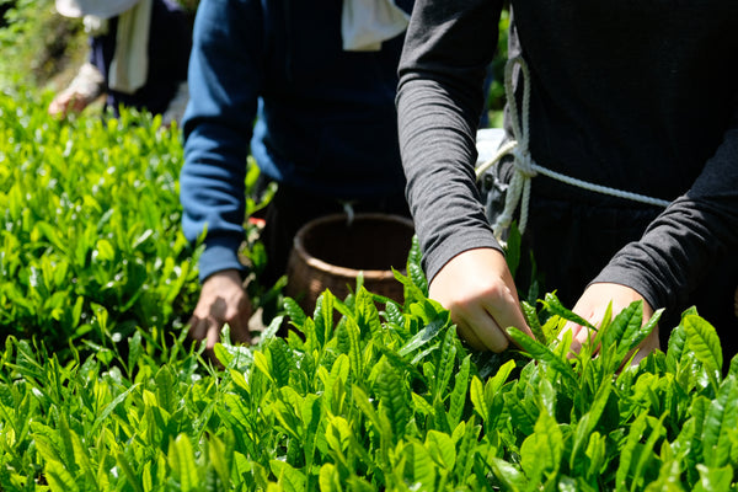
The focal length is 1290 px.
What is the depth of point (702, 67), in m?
1.71
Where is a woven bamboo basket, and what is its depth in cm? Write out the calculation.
Location: (348, 256)
Opposite edges: (287, 274), (411, 239)
Span in pixels = √((411 - 287)² + (274 - 239)²) = 129 px
Real span ≈ 24.0 cm
Distance from the camera = focal length · real span / span in pixels = 1290 · 24.0 / 129 = 240.0 cm
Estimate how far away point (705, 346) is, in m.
1.47
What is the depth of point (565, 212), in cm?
184.7
